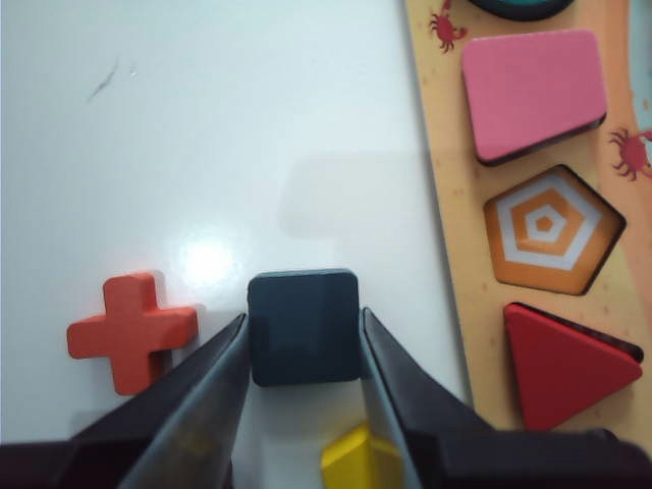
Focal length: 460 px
Which is the far one, the point at (59, 303) or the pink square near (532, 94)? -> the point at (59, 303)
How much distance separates the camera from the cube near (304, 326), in inches? Roughly is fine. -> 5 inches
Less than 2 inches from the camera: is that where the red triangle near (560, 368) is? -> no
